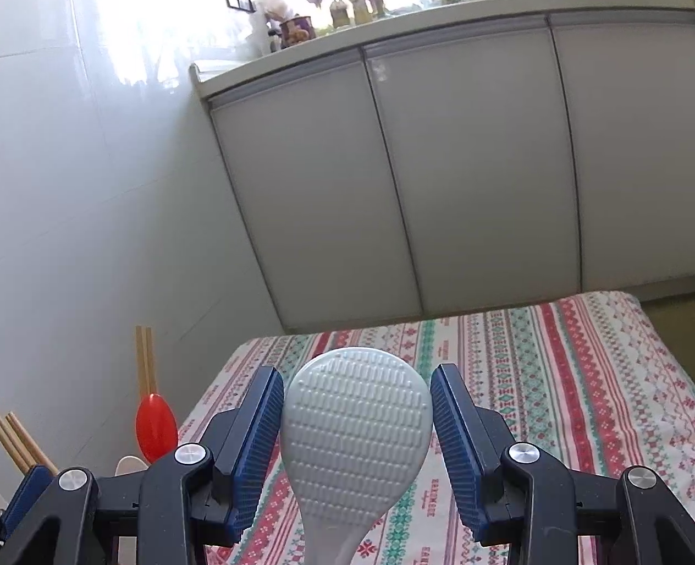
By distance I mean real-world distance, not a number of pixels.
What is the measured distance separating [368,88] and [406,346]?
56.9 centimetres

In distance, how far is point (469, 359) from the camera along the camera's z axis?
45.9cm

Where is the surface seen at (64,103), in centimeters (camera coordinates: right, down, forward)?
(-47.3, -28.9, 47.7)

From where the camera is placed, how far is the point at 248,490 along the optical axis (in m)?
0.08

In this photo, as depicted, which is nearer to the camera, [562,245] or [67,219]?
[67,219]

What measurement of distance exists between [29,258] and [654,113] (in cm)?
125.0

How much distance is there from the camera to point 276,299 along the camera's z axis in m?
1.07

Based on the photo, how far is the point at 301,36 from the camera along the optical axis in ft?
3.97

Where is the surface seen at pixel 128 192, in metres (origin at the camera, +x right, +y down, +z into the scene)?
(-0.401, -0.159, 0.628)

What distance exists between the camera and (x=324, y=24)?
1213 millimetres

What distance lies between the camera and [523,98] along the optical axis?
721 mm

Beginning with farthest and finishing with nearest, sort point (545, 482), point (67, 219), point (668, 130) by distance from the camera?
point (668, 130) > point (67, 219) > point (545, 482)

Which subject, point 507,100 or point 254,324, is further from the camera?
point 254,324

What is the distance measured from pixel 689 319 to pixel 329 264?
3.285 ft

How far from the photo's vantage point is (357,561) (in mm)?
264

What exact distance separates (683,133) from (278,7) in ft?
4.38

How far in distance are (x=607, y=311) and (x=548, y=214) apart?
17.72 inches

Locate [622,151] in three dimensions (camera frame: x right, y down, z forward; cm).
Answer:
(63.9, -30.0, 71.5)

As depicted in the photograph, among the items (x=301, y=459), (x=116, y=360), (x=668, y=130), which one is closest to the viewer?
(x=301, y=459)

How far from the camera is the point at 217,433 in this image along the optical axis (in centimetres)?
8.9

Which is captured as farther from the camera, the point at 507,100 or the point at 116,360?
the point at 507,100

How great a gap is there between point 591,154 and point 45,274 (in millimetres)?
1079

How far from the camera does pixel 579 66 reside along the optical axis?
655mm
